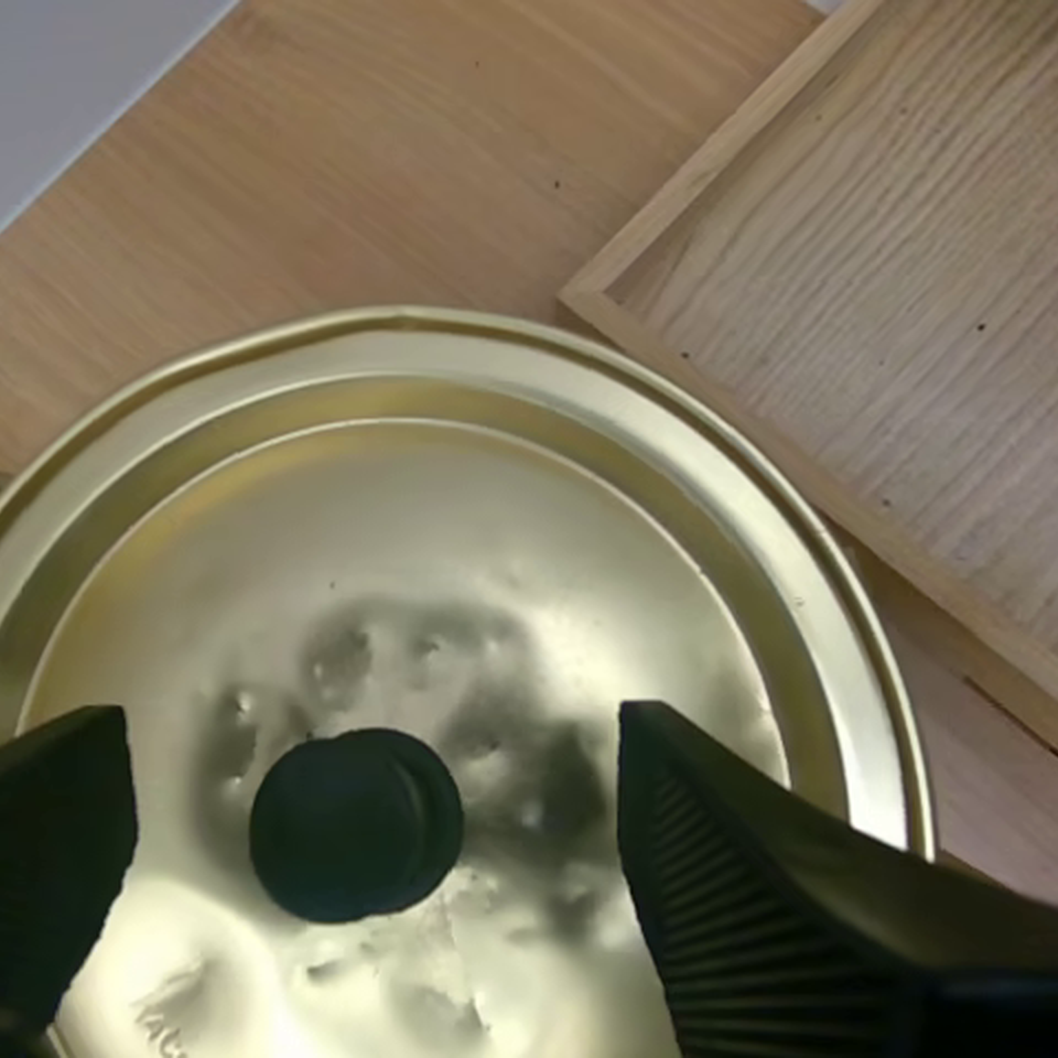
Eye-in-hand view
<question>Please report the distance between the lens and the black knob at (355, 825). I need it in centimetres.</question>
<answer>11.0 cm</answer>
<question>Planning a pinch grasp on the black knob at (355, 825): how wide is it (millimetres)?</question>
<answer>23 mm</answer>
